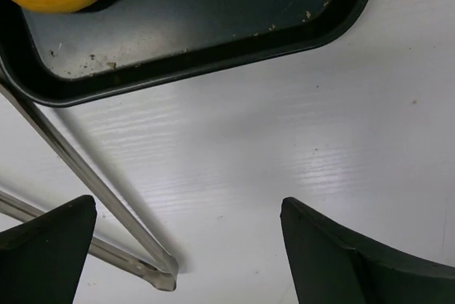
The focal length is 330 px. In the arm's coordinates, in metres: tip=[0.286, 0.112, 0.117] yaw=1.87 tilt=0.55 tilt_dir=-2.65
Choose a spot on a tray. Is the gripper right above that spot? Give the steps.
Tray: pixel (200, 49)
Spot straight below the gripper: (208, 143)
Offset right in the picture ≈ -0.005 m
Offset up in the picture ≈ 0.068 m
Picture right, in the arm's axes = (cos(yaw), sin(yaw)) = (cos(1.87), sin(1.87)) = (-0.295, 0.956)
Picture up, in the arm's axes = (-sin(yaw), cos(yaw)) = (-0.956, -0.295)
Move = offset right × picture right + offset up × picture up = -0.005 × (-0.295, 0.956) + 0.068 × (-0.956, -0.295) = (-0.064, -0.025) m
New position = tip + move = (0.286, 0.112) + (-0.064, -0.025) = (0.222, 0.087) m
Length of the move = √((-0.064)² + (-0.025)²) = 0.069 m
Lined up (within 0.02 m)? 0.069 ≥ 0.02, so no
